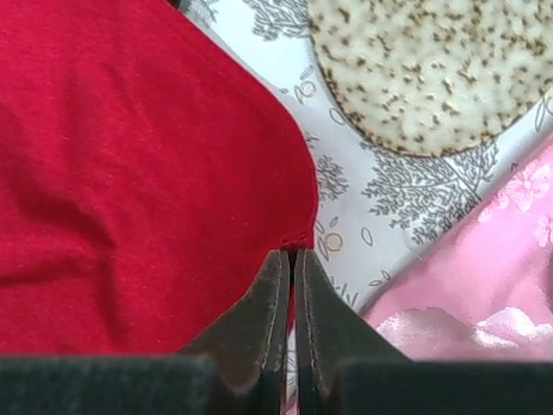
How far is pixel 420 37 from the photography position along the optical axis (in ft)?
0.706

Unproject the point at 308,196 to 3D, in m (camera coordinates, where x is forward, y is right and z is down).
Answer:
(0.209, 0.012, -0.004)

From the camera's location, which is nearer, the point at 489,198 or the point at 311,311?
the point at 311,311

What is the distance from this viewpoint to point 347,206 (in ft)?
0.751

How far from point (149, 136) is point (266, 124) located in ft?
0.158

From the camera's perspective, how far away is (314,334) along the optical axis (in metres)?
0.089

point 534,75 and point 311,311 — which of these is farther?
point 534,75

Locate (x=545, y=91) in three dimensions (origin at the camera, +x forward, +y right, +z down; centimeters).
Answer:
(21.0, 10.6, -4.5)

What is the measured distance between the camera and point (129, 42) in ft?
0.718

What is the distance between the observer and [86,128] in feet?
0.730

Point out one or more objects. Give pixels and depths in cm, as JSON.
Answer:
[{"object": "speckled coaster", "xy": [465, 32], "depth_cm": 21.4}]

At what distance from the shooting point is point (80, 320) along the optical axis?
229mm

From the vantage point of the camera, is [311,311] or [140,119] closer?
[311,311]

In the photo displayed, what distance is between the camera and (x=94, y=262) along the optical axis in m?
0.226

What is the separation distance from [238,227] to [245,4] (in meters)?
0.092

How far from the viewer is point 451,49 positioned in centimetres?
21.5

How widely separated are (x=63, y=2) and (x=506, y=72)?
0.179 metres

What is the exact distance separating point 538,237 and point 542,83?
0.061 m
